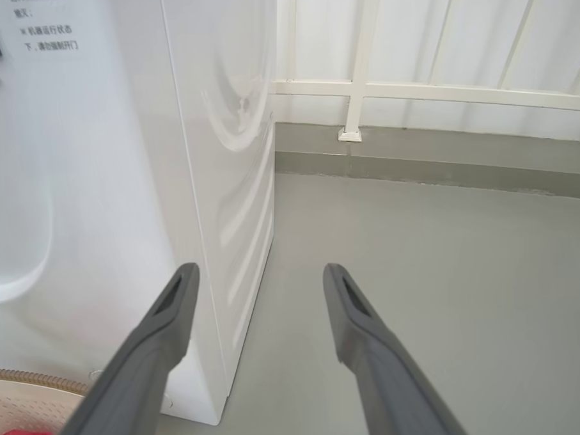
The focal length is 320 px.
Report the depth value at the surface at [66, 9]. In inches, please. 5.2
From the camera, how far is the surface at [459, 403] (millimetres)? 479
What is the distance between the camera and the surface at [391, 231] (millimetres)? 841
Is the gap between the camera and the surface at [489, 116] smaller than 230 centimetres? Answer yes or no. Yes.
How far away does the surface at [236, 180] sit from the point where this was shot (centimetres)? 37.3
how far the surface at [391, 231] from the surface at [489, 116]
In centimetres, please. 68.6
